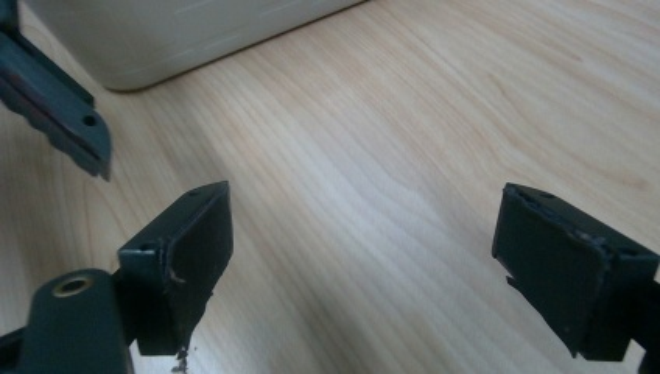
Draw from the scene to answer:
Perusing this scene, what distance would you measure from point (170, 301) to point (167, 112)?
160mm

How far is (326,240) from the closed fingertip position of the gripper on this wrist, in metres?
0.045

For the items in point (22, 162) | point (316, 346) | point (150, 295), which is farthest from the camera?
point (22, 162)

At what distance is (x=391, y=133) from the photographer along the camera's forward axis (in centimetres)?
18.4

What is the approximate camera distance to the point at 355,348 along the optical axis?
0.425ft

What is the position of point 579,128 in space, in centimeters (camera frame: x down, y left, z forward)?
(-3.2, -13.7, 18.4)

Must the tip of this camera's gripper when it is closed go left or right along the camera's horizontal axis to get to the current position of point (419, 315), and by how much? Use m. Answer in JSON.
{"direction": "right", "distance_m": 0.027}

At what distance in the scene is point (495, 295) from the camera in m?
0.139

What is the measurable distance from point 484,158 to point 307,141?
0.306 feet

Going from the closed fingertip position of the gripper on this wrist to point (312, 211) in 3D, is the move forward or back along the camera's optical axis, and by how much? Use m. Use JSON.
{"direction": "forward", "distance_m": 0.048}

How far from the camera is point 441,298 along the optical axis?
139 millimetres

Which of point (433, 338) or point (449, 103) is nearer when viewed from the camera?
point (433, 338)

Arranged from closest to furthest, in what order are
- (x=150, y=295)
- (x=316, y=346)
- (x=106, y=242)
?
1. (x=150, y=295)
2. (x=316, y=346)
3. (x=106, y=242)

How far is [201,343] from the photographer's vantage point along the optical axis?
0.131 meters

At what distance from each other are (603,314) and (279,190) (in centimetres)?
13.1

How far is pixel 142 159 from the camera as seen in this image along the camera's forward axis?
0.585 ft

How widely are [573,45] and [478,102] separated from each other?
0.293 ft

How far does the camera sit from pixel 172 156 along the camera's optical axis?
0.588ft

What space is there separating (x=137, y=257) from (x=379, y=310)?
101 millimetres

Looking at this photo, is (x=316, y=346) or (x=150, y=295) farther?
(x=316, y=346)

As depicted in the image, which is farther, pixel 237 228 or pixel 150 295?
pixel 237 228

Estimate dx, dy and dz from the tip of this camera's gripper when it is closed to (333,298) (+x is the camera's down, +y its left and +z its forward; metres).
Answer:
(0.040, 0.007, 0.027)

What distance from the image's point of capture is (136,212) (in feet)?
0.531

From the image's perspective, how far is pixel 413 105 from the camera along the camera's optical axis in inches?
7.69

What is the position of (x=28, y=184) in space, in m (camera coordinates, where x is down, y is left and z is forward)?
(-0.001, 0.153, 0.171)

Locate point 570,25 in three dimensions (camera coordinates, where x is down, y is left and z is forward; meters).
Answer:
(-0.111, -0.167, 0.232)

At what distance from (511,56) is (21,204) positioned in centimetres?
28.9
